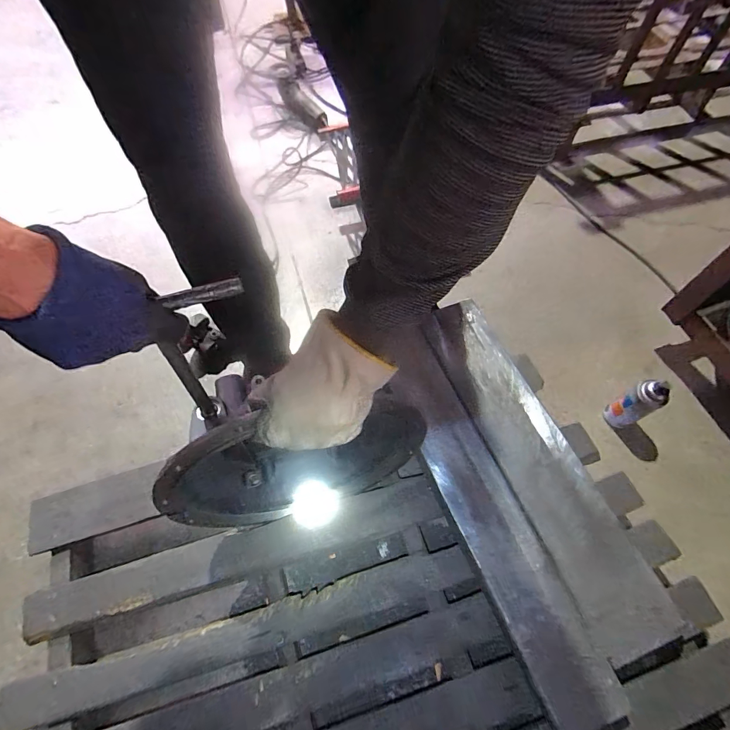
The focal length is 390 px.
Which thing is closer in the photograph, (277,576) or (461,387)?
(277,576)

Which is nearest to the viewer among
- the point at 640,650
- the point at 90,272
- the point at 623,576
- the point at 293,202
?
the point at 90,272

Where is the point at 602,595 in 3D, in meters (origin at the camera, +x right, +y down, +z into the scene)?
(0.369, 0.360, 0.579)

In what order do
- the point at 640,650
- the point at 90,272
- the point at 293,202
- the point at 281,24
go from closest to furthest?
the point at 90,272 → the point at 640,650 → the point at 293,202 → the point at 281,24

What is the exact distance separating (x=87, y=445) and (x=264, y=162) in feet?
3.399

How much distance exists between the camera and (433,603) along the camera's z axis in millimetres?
632

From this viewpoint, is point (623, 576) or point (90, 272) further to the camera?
point (623, 576)

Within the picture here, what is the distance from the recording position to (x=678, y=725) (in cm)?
53.6

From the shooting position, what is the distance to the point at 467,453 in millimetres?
703

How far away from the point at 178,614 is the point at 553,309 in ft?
3.620

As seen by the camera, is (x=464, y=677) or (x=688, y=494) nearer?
(x=464, y=677)

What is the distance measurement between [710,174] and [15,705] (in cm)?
206.1

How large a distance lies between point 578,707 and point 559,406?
576 mm

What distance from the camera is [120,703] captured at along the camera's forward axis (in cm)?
56.4

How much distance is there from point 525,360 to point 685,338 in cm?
38.7

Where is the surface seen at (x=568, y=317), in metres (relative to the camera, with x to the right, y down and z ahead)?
(0.543, -0.122, 1.042)

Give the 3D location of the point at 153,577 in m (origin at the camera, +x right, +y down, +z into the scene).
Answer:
(-0.361, 0.365, 0.642)

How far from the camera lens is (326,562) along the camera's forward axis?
0.713 meters

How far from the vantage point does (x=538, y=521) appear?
0.642m

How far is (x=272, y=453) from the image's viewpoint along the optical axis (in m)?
0.708

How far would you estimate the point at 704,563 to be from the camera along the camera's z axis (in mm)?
738

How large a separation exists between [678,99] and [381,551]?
1.902 meters

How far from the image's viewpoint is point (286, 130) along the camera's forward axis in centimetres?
139.3
